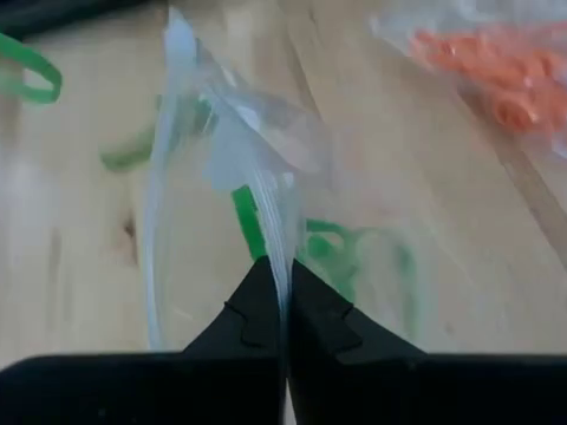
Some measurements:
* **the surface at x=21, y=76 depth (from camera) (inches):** 12
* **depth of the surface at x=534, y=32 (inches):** 10
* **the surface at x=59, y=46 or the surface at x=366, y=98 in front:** surface at x=366, y=98
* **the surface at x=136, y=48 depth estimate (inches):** 12
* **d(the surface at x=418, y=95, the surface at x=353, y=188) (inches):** 3
